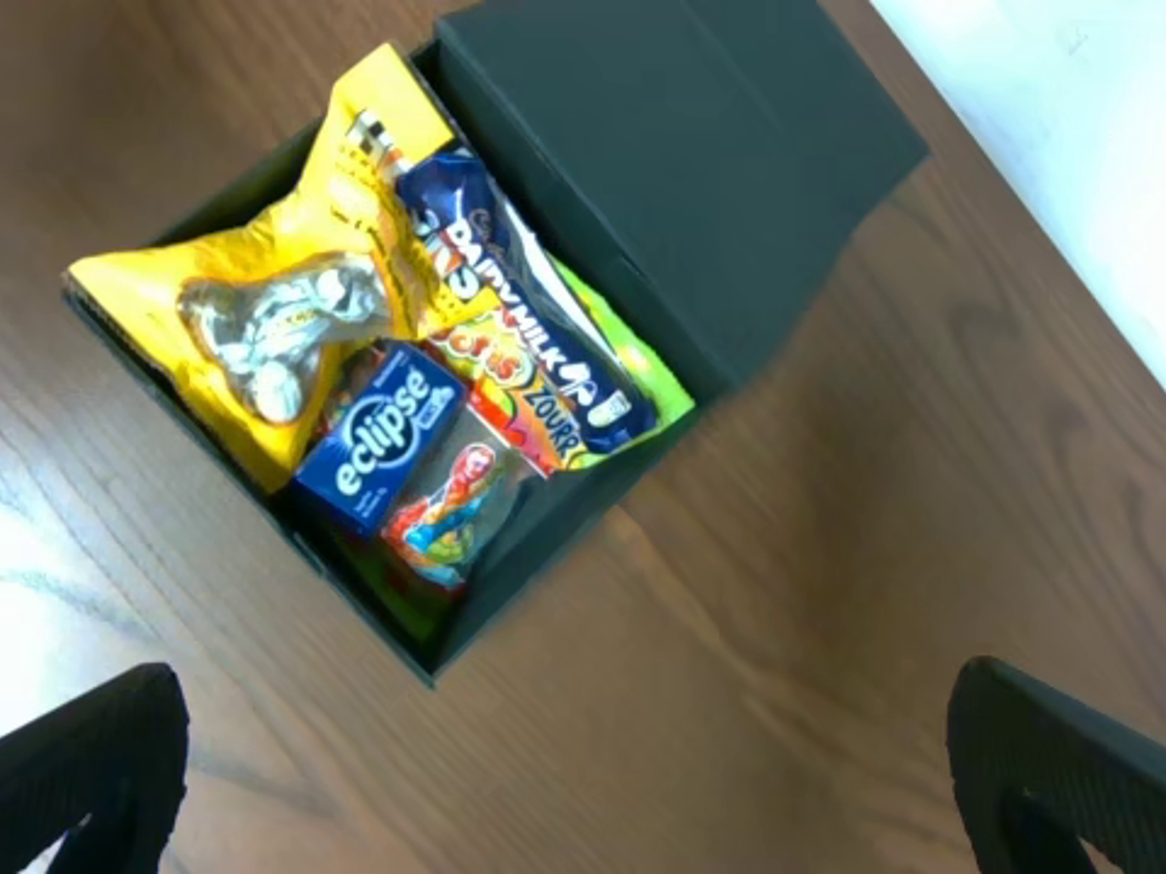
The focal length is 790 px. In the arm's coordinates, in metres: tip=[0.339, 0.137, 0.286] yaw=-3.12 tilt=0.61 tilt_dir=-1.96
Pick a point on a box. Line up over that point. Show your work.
Box: at (686, 125)
Spot straight below the gripper: (394, 584)
Gap right in the picture ≈ 0.132 m
Gap up in the picture ≈ 0.226 m
Picture right, in the arm's axes = (cos(yaw), sin(yaw)) = (cos(-3.12), sin(-3.12)) = (-1.000, -0.022)
Picture up, in the arm's axes = (-sin(yaw), cos(yaw)) = (0.022, -1.000)
Move = gap right × picture right + gap up × picture up = 0.132 × (-1.000, -0.022) + 0.226 × (0.022, -1.000) = (-0.127, -0.229) m
Goal = tip + move = (0.339, 0.137) + (-0.127, -0.229) = (0.212, -0.092) m
Distance to move = √((-0.127)² + (-0.229)²) = 0.262 m
Lined up before moving (within 0.02 m)? 0.262 ≥ 0.02, so no
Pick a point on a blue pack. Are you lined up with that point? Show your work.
Blue pack: at (360, 462)
Spot straight below the gripper: (394, 584)
Gap right in the picture ≈ -0.018 m
Gap up in the picture ≈ 0.051 m
Picture right, in the arm's axes = (cos(yaw), sin(yaw)) = (cos(-3.12), sin(-3.12)) = (-1.000, -0.022)
Picture up, in the arm's axes = (-sin(yaw), cos(yaw)) = (0.022, -1.000)
Move = gap right × picture right + gap up × picture up = -0.018 × (-1.000, -0.022) + 0.051 × (0.022, -1.000) = (0.019, -0.051) m
Goal = tip + move = (0.339, 0.137) + (0.019, -0.051) = (0.358, 0.086) m
Distance to move = √(0.019² + (-0.051)²) = 0.054 m
Lined up (within 0.02 m)? 0.054 ≥ 0.02, so no
